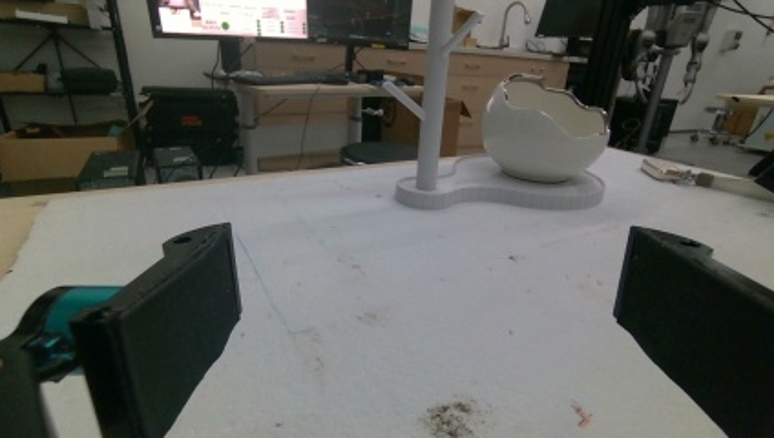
Looking at the white bowl at (x=546, y=132), how wide is it? (Unit: centimetres)
=> about 12.5cm
So how far away from us is the white bowl at (x=546, y=132) in this picture? (Unit: centimetres)
=> about 38.7cm
